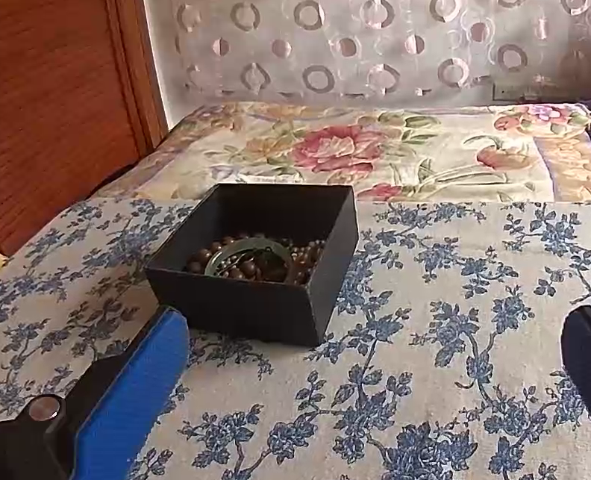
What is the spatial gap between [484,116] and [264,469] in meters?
1.287

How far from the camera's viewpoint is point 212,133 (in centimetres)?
140.7

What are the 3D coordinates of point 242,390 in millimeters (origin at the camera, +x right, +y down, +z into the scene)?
(-37, 99, 291)

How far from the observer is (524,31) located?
1735 millimetres

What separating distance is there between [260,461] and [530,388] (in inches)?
6.51

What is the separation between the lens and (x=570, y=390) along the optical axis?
0.233 metres

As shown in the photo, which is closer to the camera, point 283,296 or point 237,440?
point 237,440

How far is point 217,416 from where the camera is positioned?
27.6 centimetres

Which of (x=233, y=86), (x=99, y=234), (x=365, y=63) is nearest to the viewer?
(x=99, y=234)

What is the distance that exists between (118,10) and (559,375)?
1.487 metres

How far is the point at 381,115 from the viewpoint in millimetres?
1381

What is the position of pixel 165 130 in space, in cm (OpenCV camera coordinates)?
(-74.4, -59.0, 246.1)

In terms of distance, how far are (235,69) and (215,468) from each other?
224.6 centimetres

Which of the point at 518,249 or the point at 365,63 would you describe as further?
the point at 365,63

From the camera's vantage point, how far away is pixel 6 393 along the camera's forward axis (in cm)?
30.7

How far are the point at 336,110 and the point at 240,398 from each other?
4.336 ft

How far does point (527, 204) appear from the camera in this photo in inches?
15.70

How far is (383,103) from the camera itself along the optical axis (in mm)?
2142

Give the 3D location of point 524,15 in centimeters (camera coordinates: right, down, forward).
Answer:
(100.4, -100.2, 169.4)

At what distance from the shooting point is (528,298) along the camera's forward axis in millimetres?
305

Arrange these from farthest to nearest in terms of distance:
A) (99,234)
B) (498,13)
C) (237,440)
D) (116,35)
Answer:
(498,13) → (116,35) → (99,234) → (237,440)
